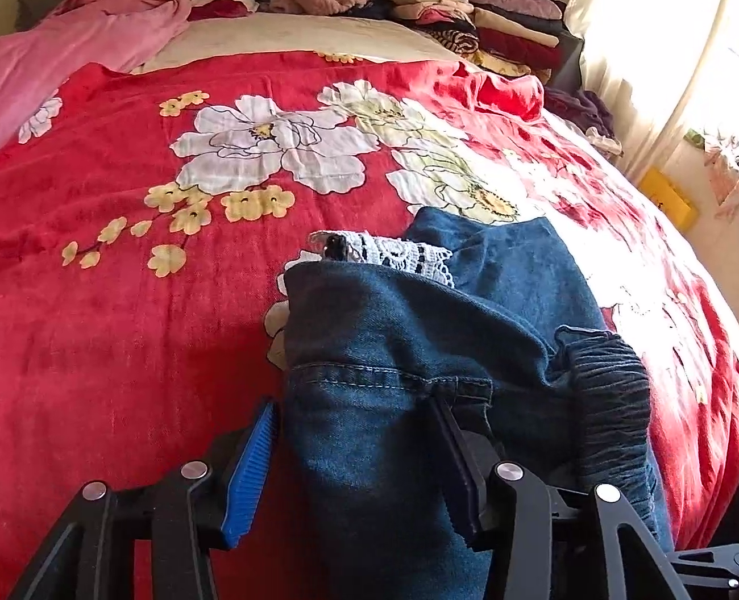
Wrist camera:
At what distance from the camera does the gathered elastic waistband @ (610,401) appear? Give it in cm.
Estimated at 9.8 centimeters.
Need to know the nearer one: point (258,540) or the red floral bedspread @ (93,299).
Point (258,540) is in front.
Which sits in front relative to the camera, point (536,141) or the denim pants @ (394,355)?
Pretty sure it's the denim pants @ (394,355).
Let me check the distance from the denim pants @ (394,355) to the red floral bedspread @ (93,299). Give it in cm.
Roughly 15.7 centimeters.
Relative to the camera, is point (613,108) nearer than point (88,448)? Answer yes or no.
no
Report the point-to-point distance between point (398,453) and the gathered elastic waistband @ (610,401). Give it in cm.
Close to 7.7 centimeters.
Compute the depth of point (196,146) in camera coordinates. Give it in cm.
About 22.7 centimeters from the camera.
What depth does the camera see point (50,362) at? Give it in cm.
About 11.6 centimeters.
